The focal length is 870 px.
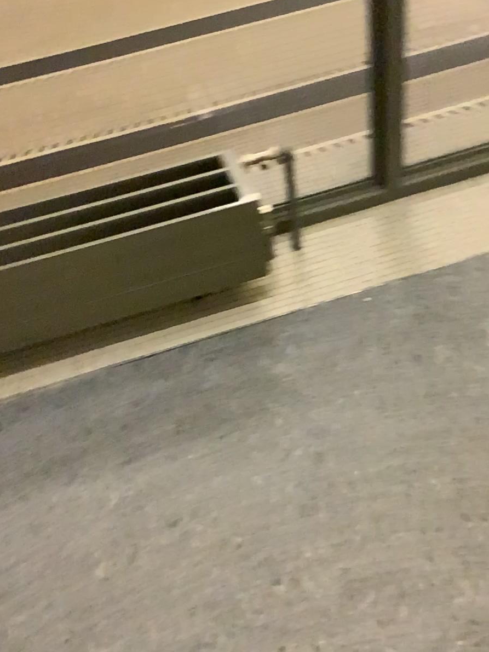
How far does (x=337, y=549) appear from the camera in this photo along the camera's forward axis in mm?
1492

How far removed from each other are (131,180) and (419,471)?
904mm

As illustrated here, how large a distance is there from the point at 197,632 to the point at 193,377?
553mm

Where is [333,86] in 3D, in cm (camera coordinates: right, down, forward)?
(27, -72, 258)

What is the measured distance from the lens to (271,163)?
2134 mm

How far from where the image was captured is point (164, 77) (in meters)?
2.76

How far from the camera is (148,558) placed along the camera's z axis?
1.52 m

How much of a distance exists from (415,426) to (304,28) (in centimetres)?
171

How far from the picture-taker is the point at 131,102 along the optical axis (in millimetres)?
2670

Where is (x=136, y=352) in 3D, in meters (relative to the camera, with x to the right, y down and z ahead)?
(-0.23, 0.06, 1.88)

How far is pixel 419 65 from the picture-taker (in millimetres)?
2583

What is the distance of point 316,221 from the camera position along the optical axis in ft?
6.99

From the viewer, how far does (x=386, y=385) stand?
173 centimetres

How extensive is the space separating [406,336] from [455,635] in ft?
2.14

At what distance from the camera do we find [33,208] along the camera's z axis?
1834 millimetres

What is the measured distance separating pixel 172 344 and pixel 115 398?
6.9 inches

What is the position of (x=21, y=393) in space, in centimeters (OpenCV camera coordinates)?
(-47, 14, 184)
